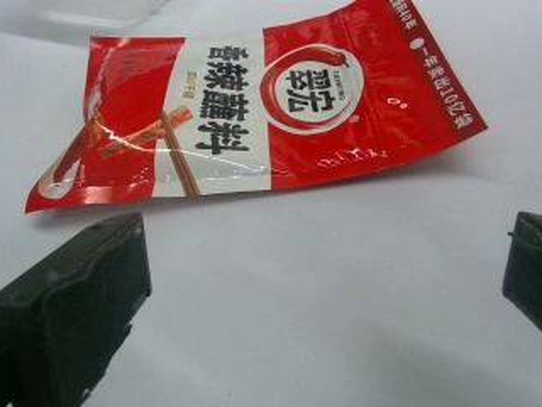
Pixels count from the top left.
Which of the two, pixel (x=112, y=375) or the packet at (x=266, y=109), is further from the camera?
Answer: The packet at (x=266, y=109).
Distance of pixel (x=193, y=365) from the lens?
Answer: 5.7 inches.
distance from camera to pixel (x=205, y=270)?
Answer: 6.6 inches.
How far from pixel (x=149, y=299) is the packet at (x=266, y=109)?
Answer: 4.7 inches.
Which is closer to the camera if you compare pixel (x=541, y=348) and pixel (x=39, y=250)?
Answer: Pixel (x=541, y=348).
Are the camera and pixel (x=149, y=299) separated by more than 10 inches?
Answer: No.
Kindly provide the distance between pixel (x=205, y=270) and pixel (x=239, y=131).
Answer: 3.1 inches.
